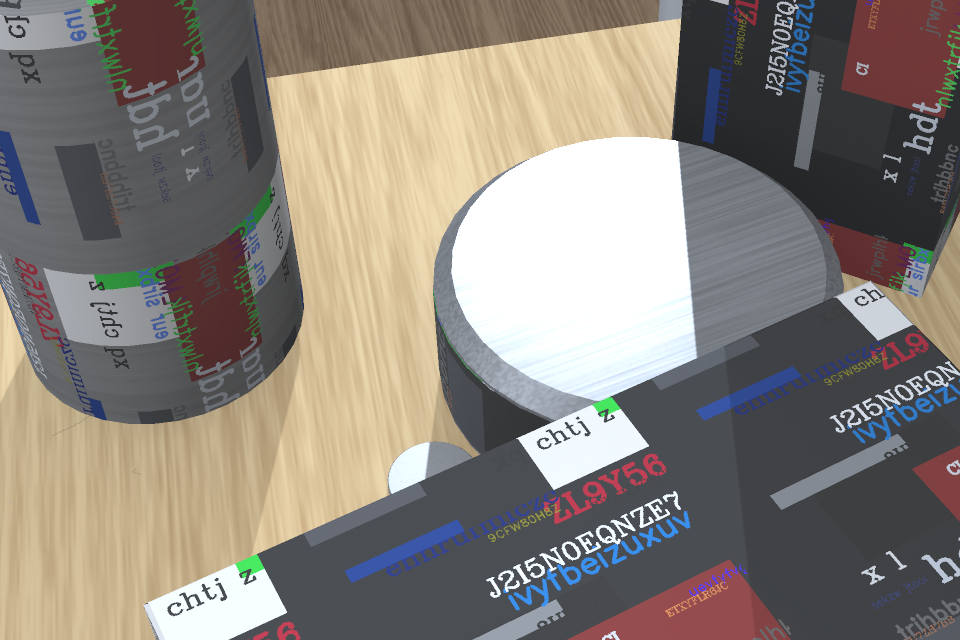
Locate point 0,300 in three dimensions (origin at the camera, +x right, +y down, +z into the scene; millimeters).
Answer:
(-113, -5, 364)

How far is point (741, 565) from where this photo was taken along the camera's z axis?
8.90 inches

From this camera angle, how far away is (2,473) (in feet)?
1.083

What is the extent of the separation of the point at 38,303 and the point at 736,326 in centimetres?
13.9

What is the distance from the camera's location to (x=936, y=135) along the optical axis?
32.1cm

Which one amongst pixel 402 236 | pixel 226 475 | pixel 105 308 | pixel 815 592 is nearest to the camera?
pixel 815 592

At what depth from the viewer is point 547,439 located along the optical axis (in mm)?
243

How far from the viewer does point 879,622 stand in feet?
0.718

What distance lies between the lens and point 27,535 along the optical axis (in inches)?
12.56

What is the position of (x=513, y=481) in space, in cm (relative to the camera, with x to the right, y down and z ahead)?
(0.5, 2.5, 23.7)

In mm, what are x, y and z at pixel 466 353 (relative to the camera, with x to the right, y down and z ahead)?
(-3, 7, 306)

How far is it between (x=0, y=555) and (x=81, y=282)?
0.204ft

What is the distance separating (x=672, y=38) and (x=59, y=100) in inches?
8.12

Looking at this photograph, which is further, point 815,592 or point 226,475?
point 226,475

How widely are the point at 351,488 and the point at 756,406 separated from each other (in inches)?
4.26

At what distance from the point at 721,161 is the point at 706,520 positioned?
0.412 feet

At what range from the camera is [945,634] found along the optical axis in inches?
8.55

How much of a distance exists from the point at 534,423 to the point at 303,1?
1.787m

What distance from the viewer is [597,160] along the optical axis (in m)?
0.339

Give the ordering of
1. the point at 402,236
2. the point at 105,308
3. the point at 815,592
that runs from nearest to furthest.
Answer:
the point at 815,592 → the point at 105,308 → the point at 402,236

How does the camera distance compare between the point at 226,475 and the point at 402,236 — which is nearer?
the point at 226,475

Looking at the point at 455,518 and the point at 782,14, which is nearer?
the point at 455,518

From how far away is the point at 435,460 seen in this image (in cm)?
32.6
